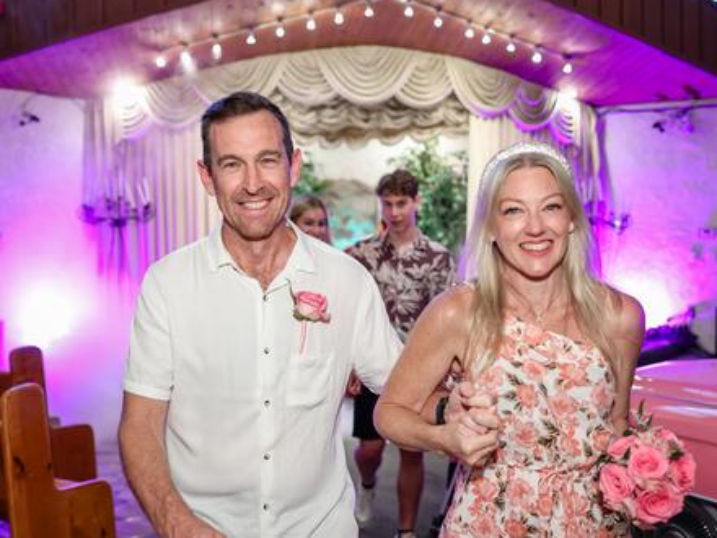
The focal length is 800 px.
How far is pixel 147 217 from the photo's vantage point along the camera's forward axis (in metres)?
9.97

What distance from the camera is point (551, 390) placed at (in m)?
2.17

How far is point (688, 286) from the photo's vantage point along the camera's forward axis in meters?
11.3

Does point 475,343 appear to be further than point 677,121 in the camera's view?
No

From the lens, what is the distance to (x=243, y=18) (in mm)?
7960

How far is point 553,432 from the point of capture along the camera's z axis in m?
2.16

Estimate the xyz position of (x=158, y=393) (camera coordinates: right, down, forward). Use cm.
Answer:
(-50, 31, 196)

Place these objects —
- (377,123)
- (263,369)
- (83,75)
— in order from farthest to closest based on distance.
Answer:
(377,123), (83,75), (263,369)

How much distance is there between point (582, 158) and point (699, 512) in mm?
8370

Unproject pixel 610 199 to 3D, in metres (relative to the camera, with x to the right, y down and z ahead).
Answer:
(3.56, -0.98, 11.50)

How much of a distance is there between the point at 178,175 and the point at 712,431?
25.8ft

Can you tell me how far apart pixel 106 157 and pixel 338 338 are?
846cm

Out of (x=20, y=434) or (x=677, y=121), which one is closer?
(x=20, y=434)

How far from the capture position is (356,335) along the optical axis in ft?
7.11

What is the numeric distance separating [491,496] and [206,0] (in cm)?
594

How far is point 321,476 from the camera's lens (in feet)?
6.63

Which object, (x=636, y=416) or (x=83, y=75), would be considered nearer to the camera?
(x=636, y=416)

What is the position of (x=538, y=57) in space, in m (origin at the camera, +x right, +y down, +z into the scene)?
(1.97, -2.31, 8.84)

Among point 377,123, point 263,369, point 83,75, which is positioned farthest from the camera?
point 377,123

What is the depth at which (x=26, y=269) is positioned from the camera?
9.41m

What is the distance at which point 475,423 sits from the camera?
1.73 m

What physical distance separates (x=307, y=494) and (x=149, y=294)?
0.64 m

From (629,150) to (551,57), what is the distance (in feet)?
9.48
